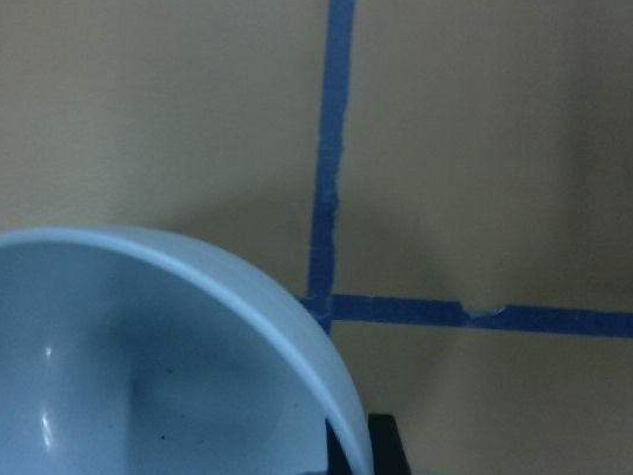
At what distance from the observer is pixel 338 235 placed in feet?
0.678

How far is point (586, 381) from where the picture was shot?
20.7cm

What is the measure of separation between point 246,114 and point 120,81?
4.9 centimetres

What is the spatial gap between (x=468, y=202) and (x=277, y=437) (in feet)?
0.362

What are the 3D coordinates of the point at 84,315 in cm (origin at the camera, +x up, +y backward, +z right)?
(-2.9, -20.1, -8.6)

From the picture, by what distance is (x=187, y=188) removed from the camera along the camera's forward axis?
20.8 cm

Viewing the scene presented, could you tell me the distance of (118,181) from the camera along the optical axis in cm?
20.9

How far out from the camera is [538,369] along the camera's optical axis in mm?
207

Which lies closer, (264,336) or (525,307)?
(264,336)

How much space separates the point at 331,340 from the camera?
0.206 metres

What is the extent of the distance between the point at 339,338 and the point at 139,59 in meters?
0.129

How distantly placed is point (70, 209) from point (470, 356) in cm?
16.3

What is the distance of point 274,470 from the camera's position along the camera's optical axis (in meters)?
0.187

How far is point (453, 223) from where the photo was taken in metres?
0.206

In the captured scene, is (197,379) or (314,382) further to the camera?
(197,379)

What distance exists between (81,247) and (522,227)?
0.515 ft

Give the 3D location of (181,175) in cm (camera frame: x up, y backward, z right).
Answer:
(2.3, -20.8, -5.1)

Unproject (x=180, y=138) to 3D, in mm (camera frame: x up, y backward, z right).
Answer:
(38, -208, -51)

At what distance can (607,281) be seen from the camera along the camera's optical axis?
206mm

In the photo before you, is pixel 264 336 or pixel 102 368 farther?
pixel 102 368

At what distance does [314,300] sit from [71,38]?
0.443ft
